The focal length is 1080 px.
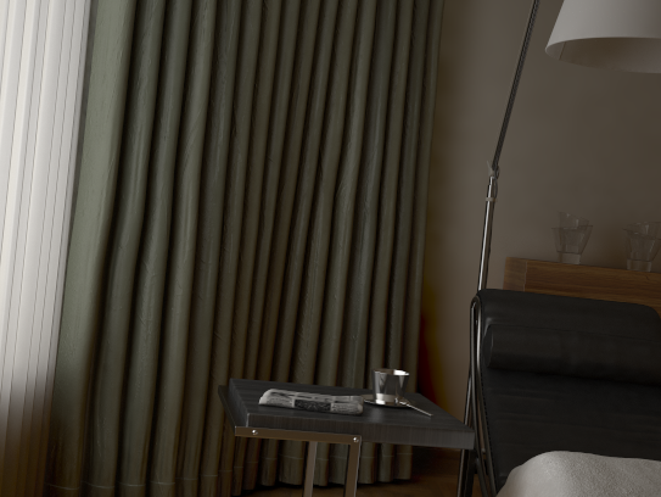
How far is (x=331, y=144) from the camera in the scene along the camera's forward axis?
3.80m

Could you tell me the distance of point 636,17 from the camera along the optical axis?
7.60 ft

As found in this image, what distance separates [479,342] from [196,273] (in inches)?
35.5

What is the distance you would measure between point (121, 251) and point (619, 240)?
216cm

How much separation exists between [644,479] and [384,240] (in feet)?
6.23

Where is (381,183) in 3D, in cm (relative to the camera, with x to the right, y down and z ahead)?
(19, -24, 399)

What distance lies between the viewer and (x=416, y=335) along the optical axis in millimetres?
4119

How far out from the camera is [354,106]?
12.6 ft

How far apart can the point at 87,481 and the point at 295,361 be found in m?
0.93

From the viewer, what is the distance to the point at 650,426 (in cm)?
309

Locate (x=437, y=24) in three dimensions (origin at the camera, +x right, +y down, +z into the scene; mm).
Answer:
(411, -858, 4114)

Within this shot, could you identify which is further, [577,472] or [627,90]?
[627,90]

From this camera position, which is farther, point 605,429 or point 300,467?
point 300,467

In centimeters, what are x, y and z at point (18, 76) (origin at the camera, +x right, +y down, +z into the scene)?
(-68, -38, 234)

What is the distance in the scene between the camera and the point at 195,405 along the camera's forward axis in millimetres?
3361

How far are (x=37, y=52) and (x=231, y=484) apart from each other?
1.69 m

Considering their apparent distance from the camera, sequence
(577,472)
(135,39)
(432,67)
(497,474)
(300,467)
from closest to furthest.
(577,472) < (497,474) < (135,39) < (300,467) < (432,67)

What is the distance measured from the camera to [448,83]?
4349mm

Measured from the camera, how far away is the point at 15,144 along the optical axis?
2.44 m

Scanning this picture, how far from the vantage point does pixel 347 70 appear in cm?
379

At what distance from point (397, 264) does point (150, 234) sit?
1.15 m

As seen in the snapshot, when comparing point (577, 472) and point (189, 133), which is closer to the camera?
point (577, 472)

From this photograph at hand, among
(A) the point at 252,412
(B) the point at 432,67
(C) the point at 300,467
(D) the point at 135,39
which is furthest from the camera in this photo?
(B) the point at 432,67
